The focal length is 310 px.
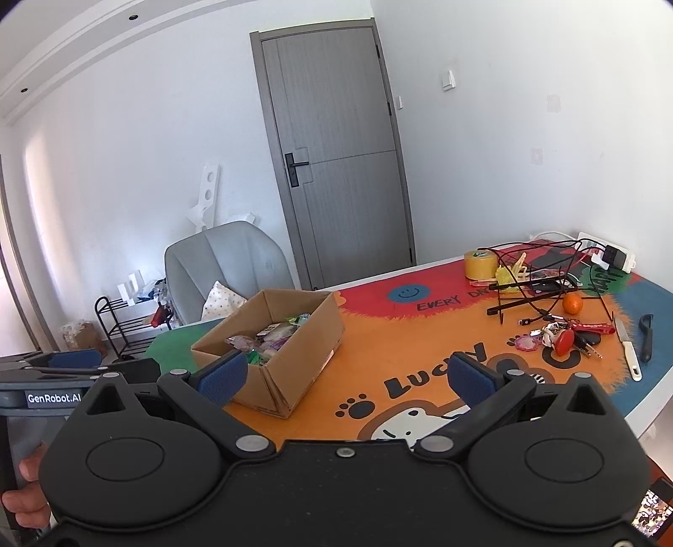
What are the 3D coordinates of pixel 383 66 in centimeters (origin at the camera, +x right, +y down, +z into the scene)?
(26.7, -148.4, 184.3)

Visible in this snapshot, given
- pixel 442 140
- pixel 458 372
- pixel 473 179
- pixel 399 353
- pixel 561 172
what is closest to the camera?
pixel 458 372

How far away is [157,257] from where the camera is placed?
6.579 ft

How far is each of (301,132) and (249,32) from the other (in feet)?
2.868

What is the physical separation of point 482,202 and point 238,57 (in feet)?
5.929

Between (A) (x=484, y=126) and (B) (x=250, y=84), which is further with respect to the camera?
(B) (x=250, y=84)

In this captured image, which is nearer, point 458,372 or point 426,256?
point 458,372

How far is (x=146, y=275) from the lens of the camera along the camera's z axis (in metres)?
2.030

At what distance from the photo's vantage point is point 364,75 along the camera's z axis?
1.856 m

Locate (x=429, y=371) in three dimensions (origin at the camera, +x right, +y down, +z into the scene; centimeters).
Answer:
(12.6, 14.1, 44.5)

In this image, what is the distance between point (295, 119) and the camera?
1.891 meters

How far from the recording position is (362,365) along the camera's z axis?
492 millimetres

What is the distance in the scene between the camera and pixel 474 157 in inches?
47.93

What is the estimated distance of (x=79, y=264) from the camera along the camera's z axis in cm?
188.1

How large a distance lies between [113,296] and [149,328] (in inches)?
16.70

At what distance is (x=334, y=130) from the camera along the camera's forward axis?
196.4 cm

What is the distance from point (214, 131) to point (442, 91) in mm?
1452

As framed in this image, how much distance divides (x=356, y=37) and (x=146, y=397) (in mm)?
2396

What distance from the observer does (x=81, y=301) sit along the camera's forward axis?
6.475ft

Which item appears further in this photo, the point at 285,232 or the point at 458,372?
the point at 285,232

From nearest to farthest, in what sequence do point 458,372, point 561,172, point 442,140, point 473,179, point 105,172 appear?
point 458,372 → point 561,172 → point 473,179 → point 442,140 → point 105,172

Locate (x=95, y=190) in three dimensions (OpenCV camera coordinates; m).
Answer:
(-1.883, -0.654, 1.744)

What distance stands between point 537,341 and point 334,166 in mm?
1866
